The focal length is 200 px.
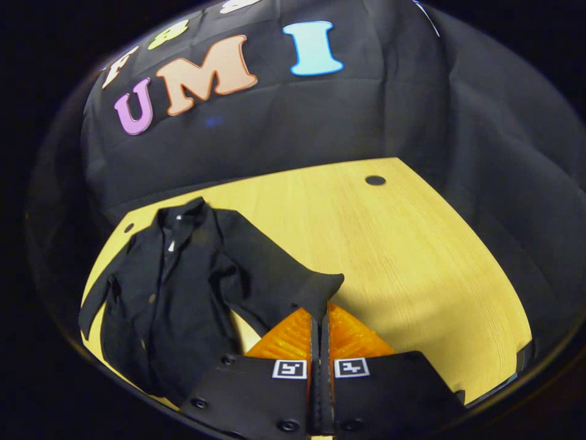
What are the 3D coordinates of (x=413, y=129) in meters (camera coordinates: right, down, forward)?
(0.311, -0.290, 0.421)

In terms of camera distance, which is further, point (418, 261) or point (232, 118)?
point (232, 118)

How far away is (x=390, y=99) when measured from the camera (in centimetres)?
37.6

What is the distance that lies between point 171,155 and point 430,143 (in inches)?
29.54

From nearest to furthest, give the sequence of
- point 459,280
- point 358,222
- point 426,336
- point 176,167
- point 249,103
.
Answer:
1. point 426,336
2. point 459,280
3. point 358,222
4. point 249,103
5. point 176,167

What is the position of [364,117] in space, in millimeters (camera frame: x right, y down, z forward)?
(167, -296, 422)

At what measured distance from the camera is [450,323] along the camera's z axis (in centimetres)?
15.3

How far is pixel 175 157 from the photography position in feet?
1.61

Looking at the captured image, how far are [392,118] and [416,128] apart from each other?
0.08 m

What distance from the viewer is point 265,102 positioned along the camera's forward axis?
41.2cm

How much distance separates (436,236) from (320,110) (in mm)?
403

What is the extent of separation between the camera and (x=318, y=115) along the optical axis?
431 mm

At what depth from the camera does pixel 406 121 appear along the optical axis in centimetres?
40.8

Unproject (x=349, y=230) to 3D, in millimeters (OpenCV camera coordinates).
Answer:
(88, 18, 304)

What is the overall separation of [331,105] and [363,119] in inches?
3.47

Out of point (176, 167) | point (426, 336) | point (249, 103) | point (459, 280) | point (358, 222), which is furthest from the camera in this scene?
point (176, 167)

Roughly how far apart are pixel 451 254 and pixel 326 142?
1.333 feet

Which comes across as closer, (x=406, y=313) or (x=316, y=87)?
(x=406, y=313)

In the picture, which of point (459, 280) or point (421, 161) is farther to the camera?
point (421, 161)

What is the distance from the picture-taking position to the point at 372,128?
44.0cm

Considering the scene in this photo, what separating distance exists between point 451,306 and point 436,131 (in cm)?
53.5

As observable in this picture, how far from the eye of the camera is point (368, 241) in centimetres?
28.0

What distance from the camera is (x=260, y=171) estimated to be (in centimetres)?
54.0
